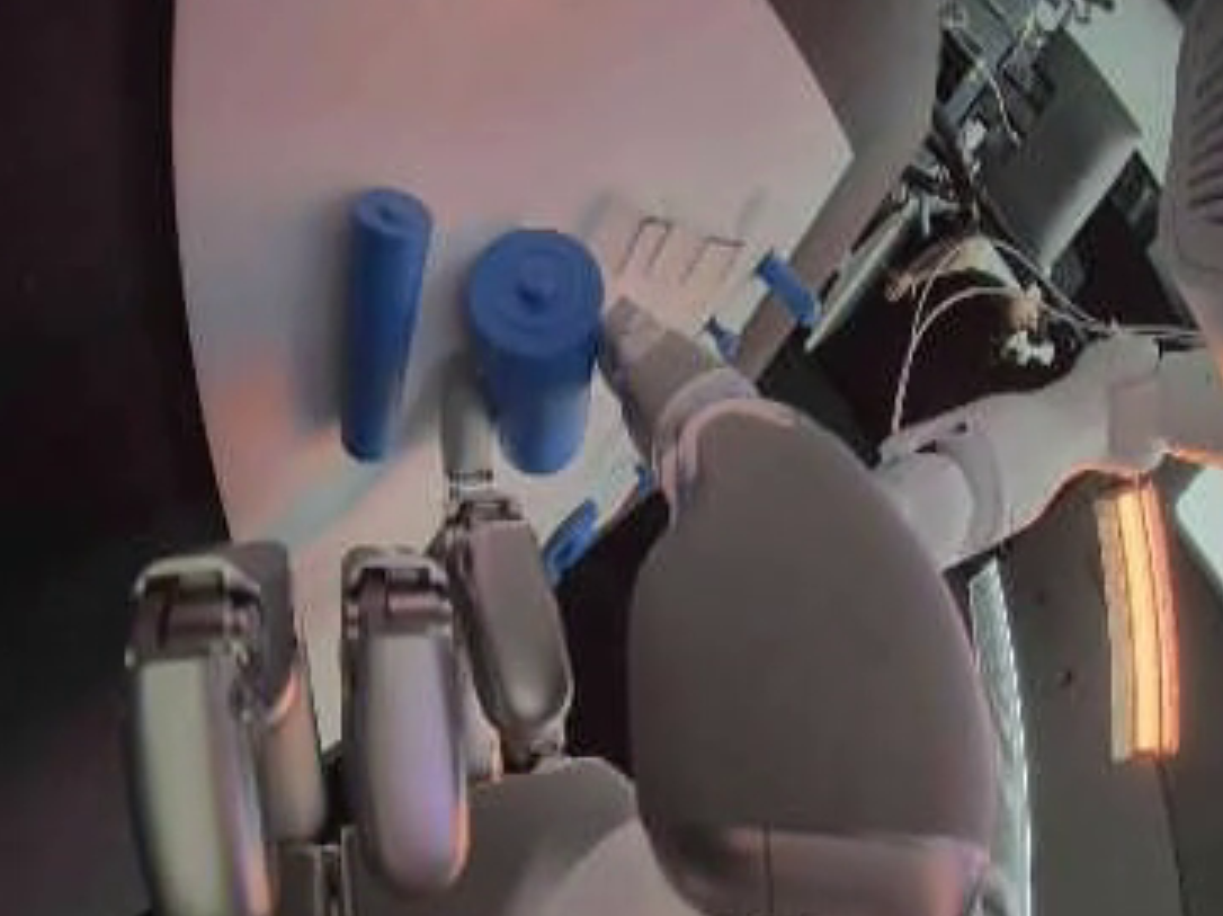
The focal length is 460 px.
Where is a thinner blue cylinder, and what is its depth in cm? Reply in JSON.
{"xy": [390, 231], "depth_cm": 6.8}
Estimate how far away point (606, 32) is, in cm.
8.1
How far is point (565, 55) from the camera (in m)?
0.080
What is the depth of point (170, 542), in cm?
8.7
